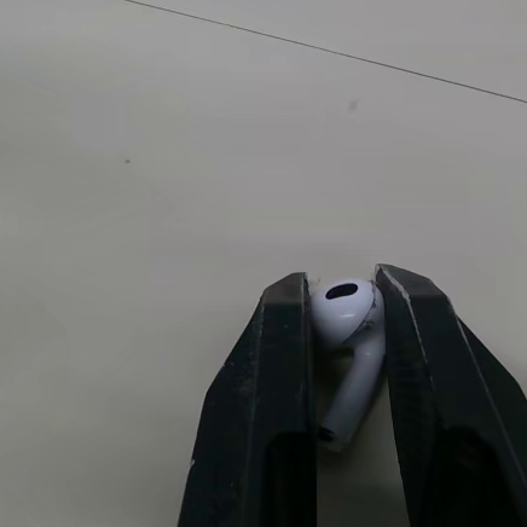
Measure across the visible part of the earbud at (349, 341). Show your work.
Actual size ≈ 2.8 cm
Endpoints: (345, 281), (355, 430)
Size in pixels = sqrt((355 - 345)^2 + (430 - 281)^2) = 149 px
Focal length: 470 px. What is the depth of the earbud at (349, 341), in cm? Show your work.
Distance from the camera = focal length * actual size / size in pixels = 470 * 2.8 / 149 = 8.8 cm
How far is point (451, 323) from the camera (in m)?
0.071
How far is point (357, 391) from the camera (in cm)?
8.3
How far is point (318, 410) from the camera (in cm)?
8.4
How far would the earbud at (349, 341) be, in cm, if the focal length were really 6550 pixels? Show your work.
Distance from the camera = focal length * actual size / size in pixels = 6550 * 2.8 / 149 = 123.1 cm
